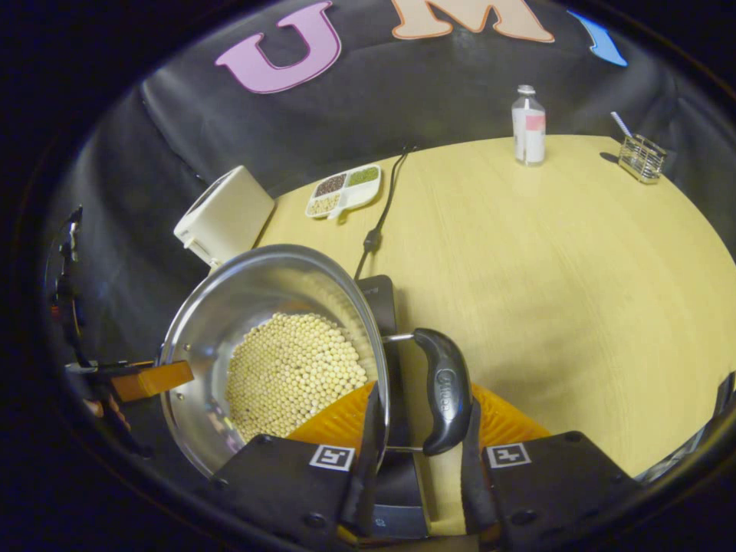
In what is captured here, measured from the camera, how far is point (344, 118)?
18.60 inches

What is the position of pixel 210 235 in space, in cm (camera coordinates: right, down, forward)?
(-33.2, -9.4, 43.1)

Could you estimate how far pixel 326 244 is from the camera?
42.7cm

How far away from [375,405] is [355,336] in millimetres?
94

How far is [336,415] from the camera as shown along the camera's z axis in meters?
0.10

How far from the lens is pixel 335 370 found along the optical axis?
204 mm

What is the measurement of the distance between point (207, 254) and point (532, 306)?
1.969ft

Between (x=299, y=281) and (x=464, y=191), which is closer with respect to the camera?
(x=299, y=281)

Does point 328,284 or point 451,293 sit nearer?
point 328,284

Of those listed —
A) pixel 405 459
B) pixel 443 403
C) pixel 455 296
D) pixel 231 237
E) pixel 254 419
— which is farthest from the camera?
pixel 231 237

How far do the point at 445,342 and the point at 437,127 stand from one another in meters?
0.58

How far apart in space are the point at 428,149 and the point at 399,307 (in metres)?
0.47

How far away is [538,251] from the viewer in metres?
0.26

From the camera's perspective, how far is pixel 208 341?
0.809ft

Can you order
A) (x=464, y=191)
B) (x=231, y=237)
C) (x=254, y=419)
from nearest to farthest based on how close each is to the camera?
1. (x=254, y=419)
2. (x=464, y=191)
3. (x=231, y=237)

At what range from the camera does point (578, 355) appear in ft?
0.57

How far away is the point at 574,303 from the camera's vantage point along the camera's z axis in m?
0.21

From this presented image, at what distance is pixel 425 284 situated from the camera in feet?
1.01

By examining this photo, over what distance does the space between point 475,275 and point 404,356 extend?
0.466ft

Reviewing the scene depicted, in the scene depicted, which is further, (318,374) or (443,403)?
(318,374)

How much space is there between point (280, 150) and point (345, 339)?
0.59 metres

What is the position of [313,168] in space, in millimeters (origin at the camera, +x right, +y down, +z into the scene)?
(-162, -330, 609)

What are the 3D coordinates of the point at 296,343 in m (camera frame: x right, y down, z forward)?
(-0.076, 0.076, 0.239)
